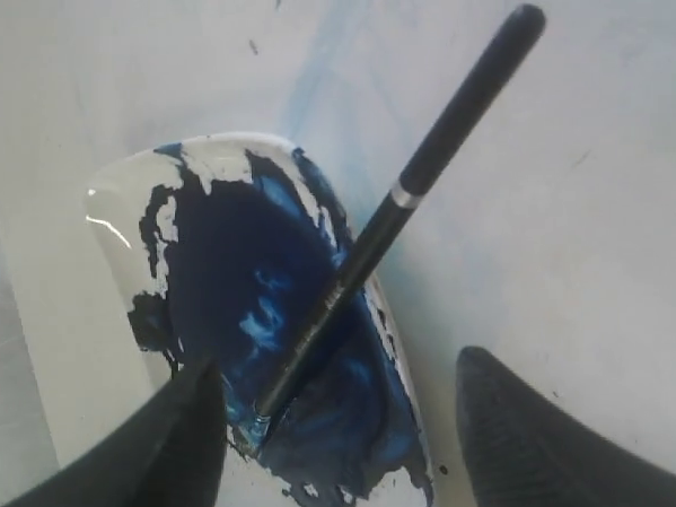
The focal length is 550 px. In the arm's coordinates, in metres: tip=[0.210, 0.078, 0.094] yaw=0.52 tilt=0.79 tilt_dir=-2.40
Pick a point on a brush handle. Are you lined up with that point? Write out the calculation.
Brush handle: pixel (520, 31)
Going straight down, the gripper lands at: (522, 261)
Error right in the picture ~ -0.015 m
Error up in the picture ~ 0.066 m
Picture right, in the arm's axes = (cos(yaw), sin(yaw)) = (cos(0.52), sin(0.52)) = (0.868, 0.497)
Picture up, in the arm's axes = (-sin(yaw), cos(yaw)) = (-0.497, 0.868)
Move = error right * picture right + error up * picture up = -0.015 * (0.868, 0.497) + 0.066 * (-0.497, 0.868) = (-0.046, 0.050) m
Target = tip + move = (0.210, 0.078) + (-0.046, 0.050) = (0.164, 0.128) m
Length of the move = sqrt((-0.046)**2 + 0.050**2) = 0.068 m
Lined up (within 0.02 m)? 0.068 >= 0.02, so no
